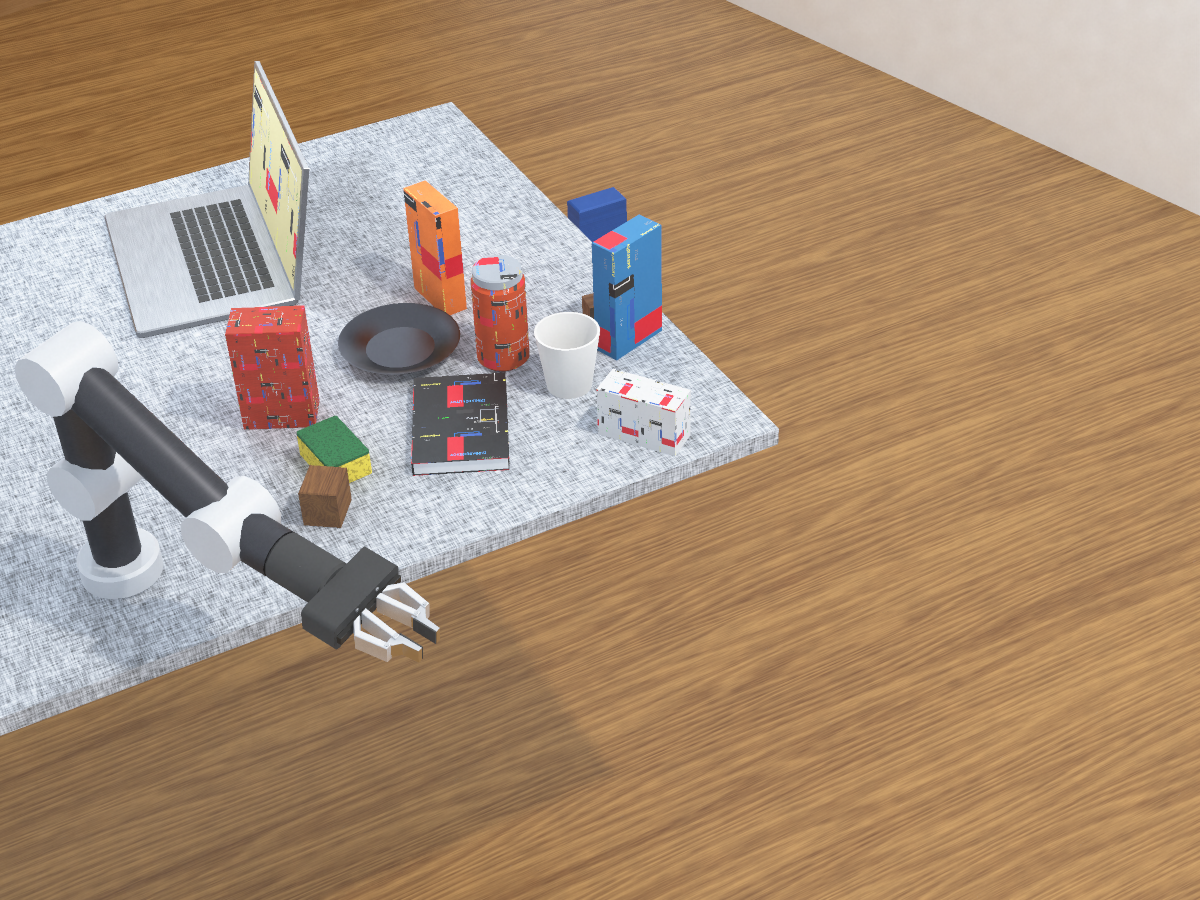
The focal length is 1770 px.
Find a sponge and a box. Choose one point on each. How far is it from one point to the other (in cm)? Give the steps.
Sponge: pixel (334, 447), depth: about 225.0 cm
Box: pixel (435, 247), depth: about 246.8 cm
Difference across the image: about 30.0 cm
Depth difference = 246.8 - 225.0 = 21.8 cm
Total distance = sqrt(difference across the image^2 + depth difference^2) = sqrt(30.0^2 + 21.8^2) = 37.1 cm
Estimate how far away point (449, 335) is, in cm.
247.7
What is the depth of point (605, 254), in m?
2.345
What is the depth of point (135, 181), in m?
4.685
